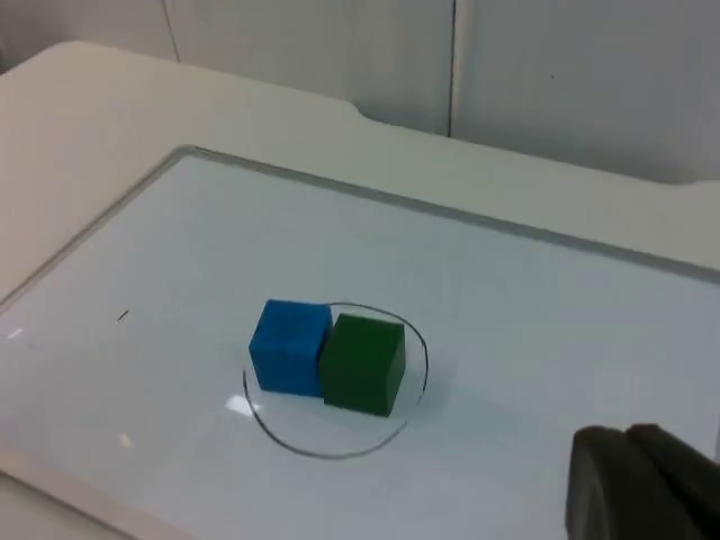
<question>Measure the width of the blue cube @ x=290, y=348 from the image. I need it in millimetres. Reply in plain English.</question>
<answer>To grasp the blue cube @ x=290, y=348, the gripper must open about 51 millimetres.</answer>
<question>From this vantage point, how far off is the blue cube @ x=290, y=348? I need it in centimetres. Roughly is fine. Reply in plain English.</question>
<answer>The depth of the blue cube @ x=290, y=348 is 47 centimetres.</answer>
